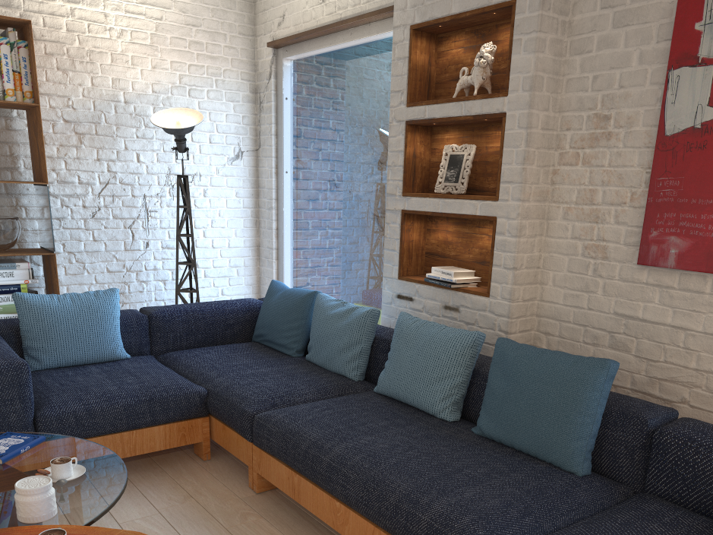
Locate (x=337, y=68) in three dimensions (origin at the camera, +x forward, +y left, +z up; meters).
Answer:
(4.56, 0.12, 1.24)

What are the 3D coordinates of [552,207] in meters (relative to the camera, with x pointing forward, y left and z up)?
(3.08, -0.88, 0.26)

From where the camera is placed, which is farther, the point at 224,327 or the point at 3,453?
the point at 224,327

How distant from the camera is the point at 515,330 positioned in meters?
3.09

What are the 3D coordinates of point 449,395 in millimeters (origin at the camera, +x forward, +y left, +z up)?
(2779, -400, -542)

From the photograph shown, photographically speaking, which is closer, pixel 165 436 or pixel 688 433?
pixel 688 433

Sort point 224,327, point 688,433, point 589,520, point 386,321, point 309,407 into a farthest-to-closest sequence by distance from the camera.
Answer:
point 224,327 > point 386,321 > point 309,407 > point 688,433 > point 589,520

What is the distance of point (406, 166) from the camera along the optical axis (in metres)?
3.63

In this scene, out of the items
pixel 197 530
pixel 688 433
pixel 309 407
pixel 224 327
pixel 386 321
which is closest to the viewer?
pixel 688 433

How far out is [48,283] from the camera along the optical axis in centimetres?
430

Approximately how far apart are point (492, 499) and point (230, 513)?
1.26m

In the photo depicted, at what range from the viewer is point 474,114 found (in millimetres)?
3227

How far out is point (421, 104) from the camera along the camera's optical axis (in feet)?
11.5

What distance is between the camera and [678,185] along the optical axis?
2.57 m

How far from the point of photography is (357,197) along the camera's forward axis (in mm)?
4447

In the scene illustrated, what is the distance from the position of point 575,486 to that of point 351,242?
8.69 ft

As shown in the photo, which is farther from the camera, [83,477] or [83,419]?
[83,419]

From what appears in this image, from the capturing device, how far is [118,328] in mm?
3646

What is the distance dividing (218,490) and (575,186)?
2104mm

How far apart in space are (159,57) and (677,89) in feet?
11.2

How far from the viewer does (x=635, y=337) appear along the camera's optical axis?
8.97ft

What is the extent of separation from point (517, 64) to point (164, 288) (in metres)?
3.02

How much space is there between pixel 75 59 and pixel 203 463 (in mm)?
2750
